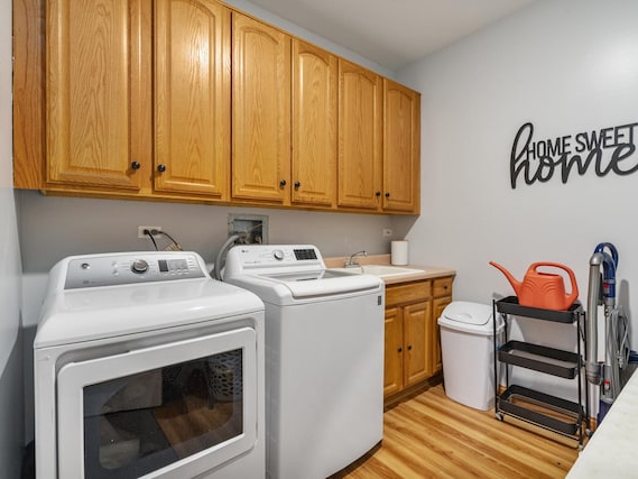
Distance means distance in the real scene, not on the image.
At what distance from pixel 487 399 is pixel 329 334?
4.56 ft

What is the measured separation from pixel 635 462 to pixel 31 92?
2.11 meters

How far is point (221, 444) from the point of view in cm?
127

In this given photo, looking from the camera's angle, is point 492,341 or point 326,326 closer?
point 326,326

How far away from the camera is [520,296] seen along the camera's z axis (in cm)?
205

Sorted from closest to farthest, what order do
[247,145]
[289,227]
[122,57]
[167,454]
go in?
[167,454] → [122,57] → [247,145] → [289,227]

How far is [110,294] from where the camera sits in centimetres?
136

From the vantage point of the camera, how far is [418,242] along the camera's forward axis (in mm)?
2971

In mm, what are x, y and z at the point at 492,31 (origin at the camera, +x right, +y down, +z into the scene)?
(1280, -1523, 2425)

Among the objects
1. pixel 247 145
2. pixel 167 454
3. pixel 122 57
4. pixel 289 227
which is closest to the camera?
pixel 167 454

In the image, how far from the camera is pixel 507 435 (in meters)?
1.92

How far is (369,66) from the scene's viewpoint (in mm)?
2982

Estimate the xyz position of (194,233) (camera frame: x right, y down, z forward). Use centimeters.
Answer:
(-74, -3, 207)

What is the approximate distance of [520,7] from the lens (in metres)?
2.24

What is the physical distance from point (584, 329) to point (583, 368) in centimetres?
30

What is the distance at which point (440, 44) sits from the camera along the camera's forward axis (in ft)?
8.82

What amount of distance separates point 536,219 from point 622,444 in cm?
196

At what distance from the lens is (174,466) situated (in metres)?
1.17

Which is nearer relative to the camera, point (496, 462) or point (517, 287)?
point (496, 462)

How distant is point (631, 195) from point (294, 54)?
213cm

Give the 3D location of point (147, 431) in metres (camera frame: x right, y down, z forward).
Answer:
(-0.57, 0.64, 1.16)

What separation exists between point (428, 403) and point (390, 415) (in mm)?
334

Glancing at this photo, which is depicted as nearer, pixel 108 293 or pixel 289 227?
pixel 108 293
